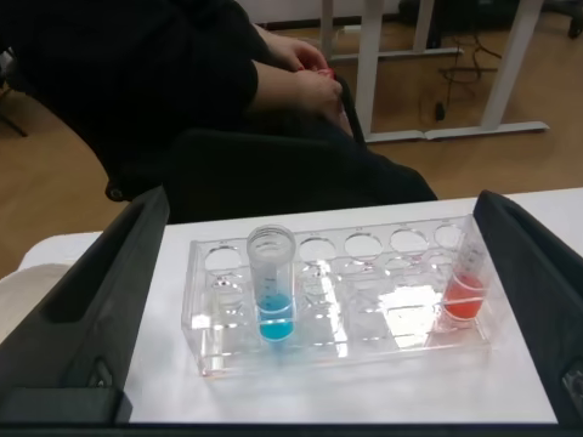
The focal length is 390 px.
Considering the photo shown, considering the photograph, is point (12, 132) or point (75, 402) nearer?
point (75, 402)

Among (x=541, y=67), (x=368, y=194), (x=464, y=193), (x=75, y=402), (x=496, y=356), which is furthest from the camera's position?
(x=541, y=67)

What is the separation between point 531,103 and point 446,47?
0.788 metres

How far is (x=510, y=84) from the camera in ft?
5.303

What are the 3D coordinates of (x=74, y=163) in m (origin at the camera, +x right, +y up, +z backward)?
(-0.972, 0.248, -1.747)

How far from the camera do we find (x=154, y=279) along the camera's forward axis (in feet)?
1.209

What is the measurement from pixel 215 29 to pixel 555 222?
1.857ft

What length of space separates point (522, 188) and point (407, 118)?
0.650 meters

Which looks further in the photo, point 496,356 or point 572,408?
point 496,356

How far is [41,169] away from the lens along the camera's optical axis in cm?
171.4

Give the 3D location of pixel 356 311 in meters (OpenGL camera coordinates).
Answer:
(0.056, -0.079, -0.336)

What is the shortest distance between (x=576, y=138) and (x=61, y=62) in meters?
2.015

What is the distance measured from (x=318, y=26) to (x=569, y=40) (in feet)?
5.606

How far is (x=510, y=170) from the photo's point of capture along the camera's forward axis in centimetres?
159.8

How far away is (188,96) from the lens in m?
0.576

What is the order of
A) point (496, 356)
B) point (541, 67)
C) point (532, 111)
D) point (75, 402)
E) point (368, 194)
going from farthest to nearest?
point (541, 67)
point (532, 111)
point (368, 194)
point (496, 356)
point (75, 402)

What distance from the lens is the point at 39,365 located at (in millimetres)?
72

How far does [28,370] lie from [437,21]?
2.883m

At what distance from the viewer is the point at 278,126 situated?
700 millimetres

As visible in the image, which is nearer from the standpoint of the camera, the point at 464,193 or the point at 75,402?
the point at 75,402

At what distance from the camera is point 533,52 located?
2.427m

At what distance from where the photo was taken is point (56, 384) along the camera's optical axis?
0.231 ft

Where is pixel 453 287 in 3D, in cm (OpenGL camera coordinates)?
(12.3, -5.2, -29.7)
